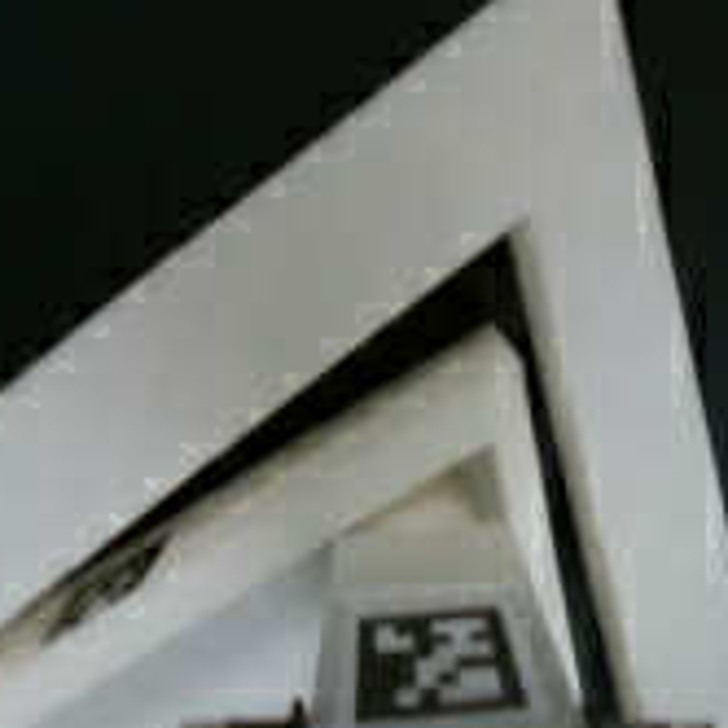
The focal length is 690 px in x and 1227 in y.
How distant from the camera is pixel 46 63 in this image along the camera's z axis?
14.2 centimetres

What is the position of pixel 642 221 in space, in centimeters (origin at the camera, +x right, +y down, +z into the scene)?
(4.6, -1.3, 11.2)

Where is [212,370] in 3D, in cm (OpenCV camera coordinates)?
(-2.5, 0.1, 11.8)

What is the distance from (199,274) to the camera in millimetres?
116

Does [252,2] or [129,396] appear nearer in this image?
[129,396]

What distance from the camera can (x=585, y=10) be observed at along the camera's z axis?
0.110m

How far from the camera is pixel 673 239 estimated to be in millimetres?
139

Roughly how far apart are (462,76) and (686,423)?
0.050 meters

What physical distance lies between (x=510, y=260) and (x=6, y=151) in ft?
0.333

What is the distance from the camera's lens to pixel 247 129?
5.58 inches

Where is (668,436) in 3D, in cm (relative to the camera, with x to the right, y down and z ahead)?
(5.2, 0.7, 11.5)

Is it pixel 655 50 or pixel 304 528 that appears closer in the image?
pixel 304 528

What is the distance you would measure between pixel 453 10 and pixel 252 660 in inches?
3.18

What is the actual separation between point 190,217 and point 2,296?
0.040m

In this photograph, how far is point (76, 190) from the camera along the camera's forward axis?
0.144 metres

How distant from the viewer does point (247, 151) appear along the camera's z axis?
0.142 metres

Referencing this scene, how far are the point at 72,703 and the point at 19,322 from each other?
47mm

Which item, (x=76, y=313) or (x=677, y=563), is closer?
(x=677, y=563)

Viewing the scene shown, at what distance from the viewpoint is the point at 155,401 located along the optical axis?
0.388ft

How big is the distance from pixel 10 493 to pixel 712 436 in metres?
0.135

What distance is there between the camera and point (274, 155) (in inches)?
5.58
